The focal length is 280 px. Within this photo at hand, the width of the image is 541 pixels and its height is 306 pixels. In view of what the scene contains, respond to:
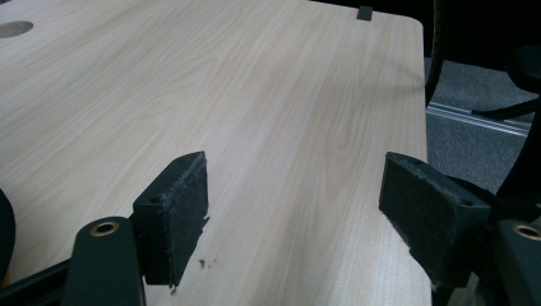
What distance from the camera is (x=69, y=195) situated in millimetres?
200

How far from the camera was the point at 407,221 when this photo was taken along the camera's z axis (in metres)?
0.088

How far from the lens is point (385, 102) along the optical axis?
0.284m

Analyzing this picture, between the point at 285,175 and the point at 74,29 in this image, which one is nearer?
the point at 285,175

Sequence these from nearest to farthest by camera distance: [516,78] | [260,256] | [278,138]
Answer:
[260,256] < [278,138] < [516,78]

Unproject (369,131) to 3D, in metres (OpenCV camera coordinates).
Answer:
(0.091, -0.020, 0.254)

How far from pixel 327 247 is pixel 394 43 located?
307 millimetres

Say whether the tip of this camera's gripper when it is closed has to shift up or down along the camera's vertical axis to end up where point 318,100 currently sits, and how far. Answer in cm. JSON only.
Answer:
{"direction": "up", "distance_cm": 6.2}

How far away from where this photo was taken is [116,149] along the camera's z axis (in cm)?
23.0

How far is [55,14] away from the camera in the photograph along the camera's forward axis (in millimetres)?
395

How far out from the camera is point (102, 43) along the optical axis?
1.125ft

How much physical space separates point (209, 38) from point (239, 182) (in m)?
0.233

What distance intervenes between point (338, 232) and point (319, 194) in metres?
0.032

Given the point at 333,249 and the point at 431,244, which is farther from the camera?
the point at 333,249

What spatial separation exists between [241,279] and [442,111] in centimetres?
144.4

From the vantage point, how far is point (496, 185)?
1.042 metres

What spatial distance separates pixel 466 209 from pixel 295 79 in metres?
0.256

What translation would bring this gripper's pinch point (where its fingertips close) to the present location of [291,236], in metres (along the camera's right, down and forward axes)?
(0.004, 0.048, 0.071)

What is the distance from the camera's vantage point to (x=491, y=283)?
0.065m

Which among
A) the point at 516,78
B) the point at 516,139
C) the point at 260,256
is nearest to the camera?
the point at 260,256

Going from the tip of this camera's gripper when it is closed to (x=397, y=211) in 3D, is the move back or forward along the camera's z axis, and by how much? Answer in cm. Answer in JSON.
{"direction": "back", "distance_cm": 2.0}

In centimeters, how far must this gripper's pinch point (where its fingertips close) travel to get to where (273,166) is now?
11.0

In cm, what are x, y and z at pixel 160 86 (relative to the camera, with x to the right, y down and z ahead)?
(-11.6, -7.1, 28.9)

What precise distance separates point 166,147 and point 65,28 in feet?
0.918

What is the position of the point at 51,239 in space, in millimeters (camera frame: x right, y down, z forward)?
(-142, 56, 178)

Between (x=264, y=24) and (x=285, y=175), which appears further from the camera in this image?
(x=264, y=24)

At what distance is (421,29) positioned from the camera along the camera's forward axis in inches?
15.34
